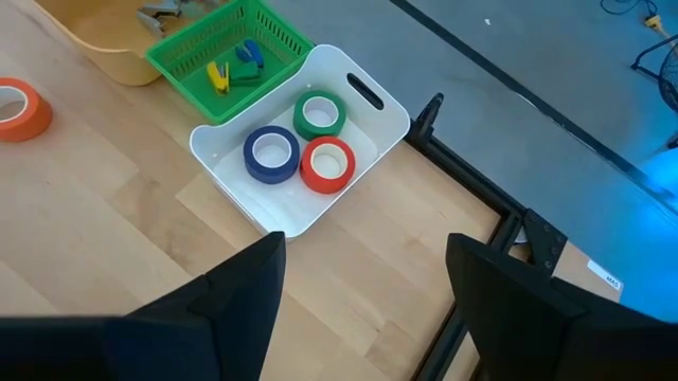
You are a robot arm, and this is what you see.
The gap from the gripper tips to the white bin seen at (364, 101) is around 12.3 inches.
